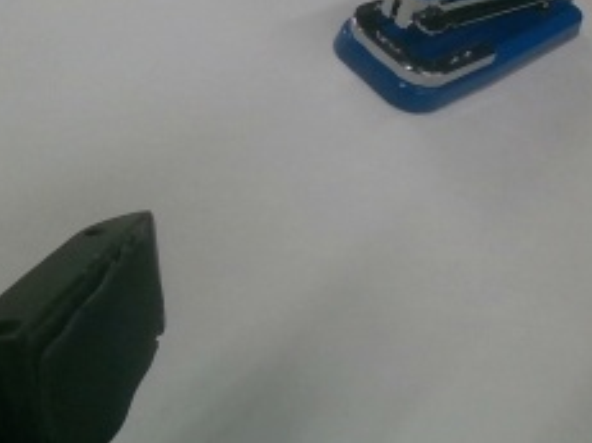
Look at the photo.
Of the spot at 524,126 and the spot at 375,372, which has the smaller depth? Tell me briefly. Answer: The spot at 375,372, it seems.
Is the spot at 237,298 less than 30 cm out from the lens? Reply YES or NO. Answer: YES
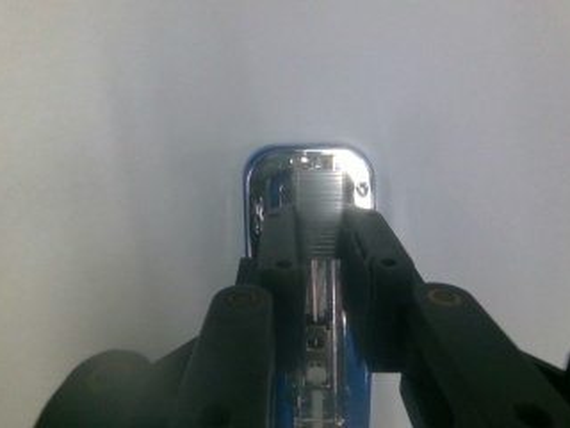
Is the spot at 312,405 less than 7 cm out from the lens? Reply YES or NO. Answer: NO
